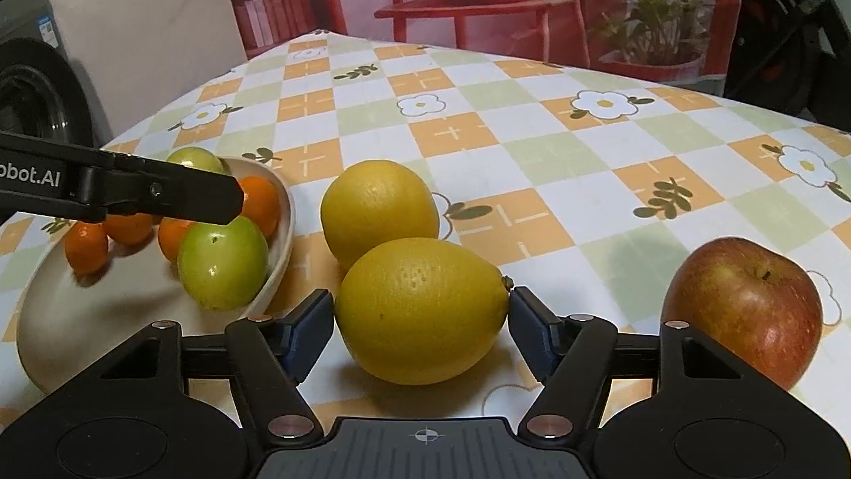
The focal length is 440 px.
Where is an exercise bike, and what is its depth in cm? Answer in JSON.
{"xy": [780, 68], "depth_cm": 87.1}
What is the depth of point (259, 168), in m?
0.265
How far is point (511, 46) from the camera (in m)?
0.905
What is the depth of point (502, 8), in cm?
85.2
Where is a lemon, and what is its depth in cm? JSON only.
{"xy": [419, 307], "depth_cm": 12.2}
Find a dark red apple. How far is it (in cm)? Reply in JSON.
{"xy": [737, 291], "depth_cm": 11.1}
